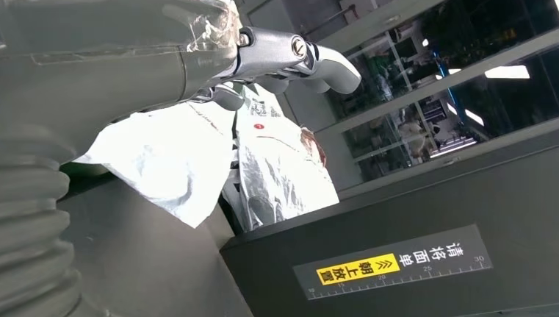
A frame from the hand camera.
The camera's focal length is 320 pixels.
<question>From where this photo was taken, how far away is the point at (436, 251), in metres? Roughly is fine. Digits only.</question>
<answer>0.32</answer>
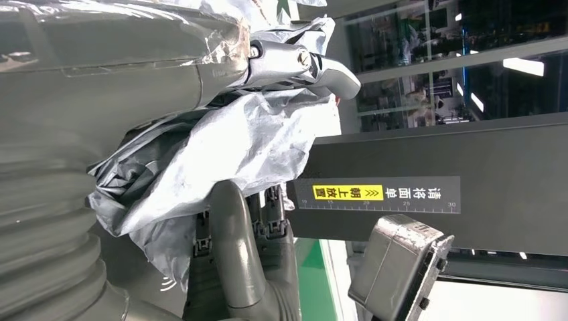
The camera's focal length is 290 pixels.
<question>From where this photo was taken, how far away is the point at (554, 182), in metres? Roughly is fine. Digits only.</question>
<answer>0.28</answer>
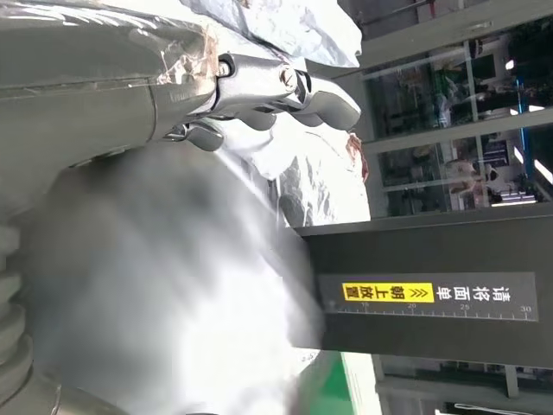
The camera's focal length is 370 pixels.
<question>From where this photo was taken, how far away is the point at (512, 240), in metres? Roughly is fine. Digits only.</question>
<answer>0.33</answer>
